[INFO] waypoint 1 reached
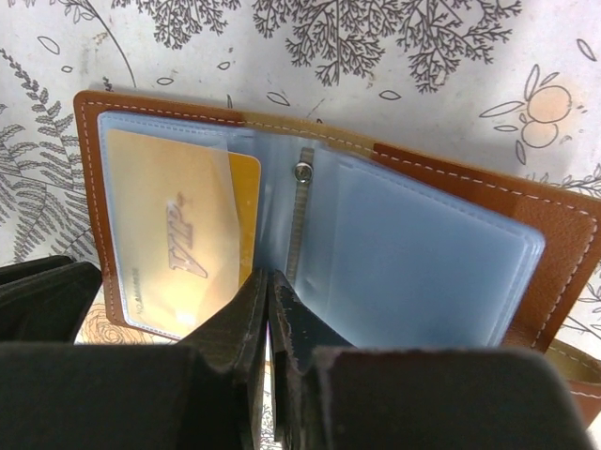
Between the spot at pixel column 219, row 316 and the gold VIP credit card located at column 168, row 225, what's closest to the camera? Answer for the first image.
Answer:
the spot at pixel column 219, row 316
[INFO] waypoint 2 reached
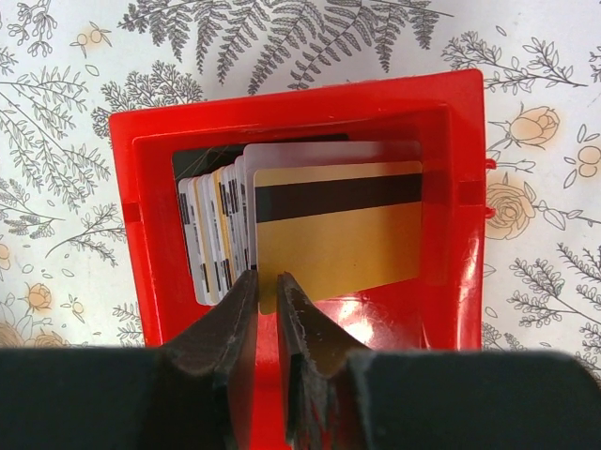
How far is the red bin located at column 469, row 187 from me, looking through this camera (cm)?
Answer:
about 13.4cm
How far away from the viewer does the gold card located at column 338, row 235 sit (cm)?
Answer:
about 14.3cm
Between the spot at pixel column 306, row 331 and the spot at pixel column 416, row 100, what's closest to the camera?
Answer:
the spot at pixel column 306, row 331
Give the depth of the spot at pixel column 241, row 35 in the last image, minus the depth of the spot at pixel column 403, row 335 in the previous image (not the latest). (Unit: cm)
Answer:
7.4cm
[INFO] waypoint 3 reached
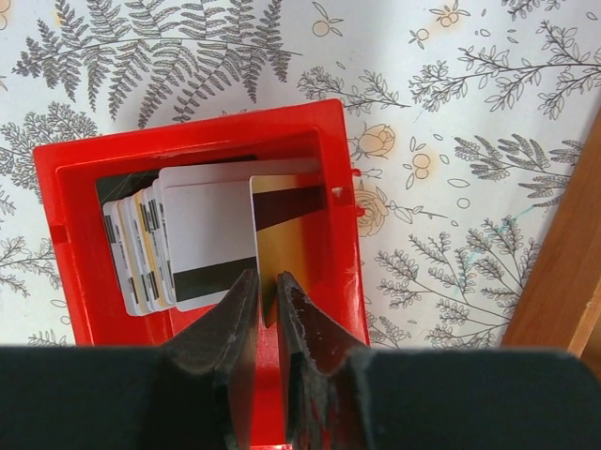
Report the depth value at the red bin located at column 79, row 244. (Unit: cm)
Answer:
about 16.0cm
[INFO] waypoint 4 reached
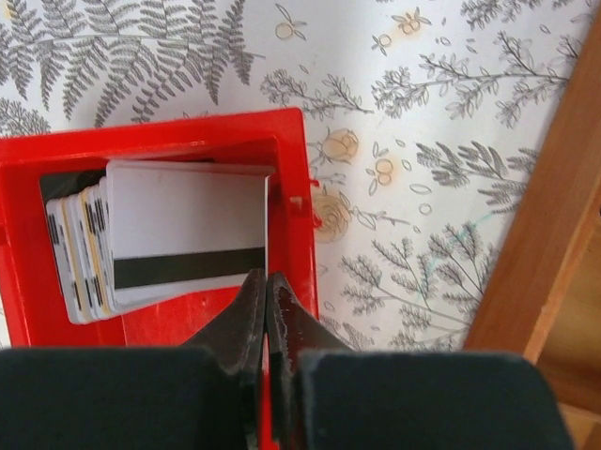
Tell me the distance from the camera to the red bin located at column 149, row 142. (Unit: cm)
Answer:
about 14.0cm
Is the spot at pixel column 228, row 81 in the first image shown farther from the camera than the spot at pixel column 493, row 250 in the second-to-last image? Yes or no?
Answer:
no
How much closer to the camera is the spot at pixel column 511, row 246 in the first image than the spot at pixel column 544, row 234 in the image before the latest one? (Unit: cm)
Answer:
12.8cm
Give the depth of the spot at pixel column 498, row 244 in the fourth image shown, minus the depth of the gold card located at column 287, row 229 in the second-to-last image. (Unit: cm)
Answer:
8.1cm
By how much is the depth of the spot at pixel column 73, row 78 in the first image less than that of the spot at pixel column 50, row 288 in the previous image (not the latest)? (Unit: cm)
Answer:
10.4cm
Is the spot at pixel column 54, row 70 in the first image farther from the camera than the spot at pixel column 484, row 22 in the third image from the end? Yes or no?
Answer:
no
